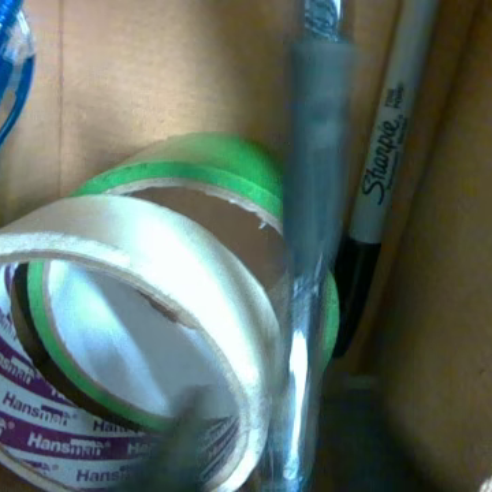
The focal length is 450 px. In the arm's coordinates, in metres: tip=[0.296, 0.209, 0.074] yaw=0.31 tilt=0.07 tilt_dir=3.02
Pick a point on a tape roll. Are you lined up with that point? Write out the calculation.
Tape roll: pixel (71, 451)
Going straight down, the gripper lands at: (280, 384)
Offset right in the picture ≈ -0.063 m
Offset up in the picture ≈ -0.040 m
Picture right, in the arm's axes = (cos(yaw), sin(yaw)) = (cos(0.31), sin(0.31)) = (0.952, 0.305)
Picture up, in the arm's axes = (-sin(yaw), cos(yaw)) = (-0.305, 0.952)
Move = offset right × picture right + offset up × picture up = -0.063 × (0.952, 0.305) + (-0.040) × (-0.305, 0.952) = (-0.048, -0.057) m
New position = tip + move = (0.296, 0.209) + (-0.048, -0.057) = (0.248, 0.152) m
Length of the move = √((-0.048)² + (-0.057)²) = 0.075 m
Lined up (within 0.02 m)? 0.075 ≥ 0.02, so no
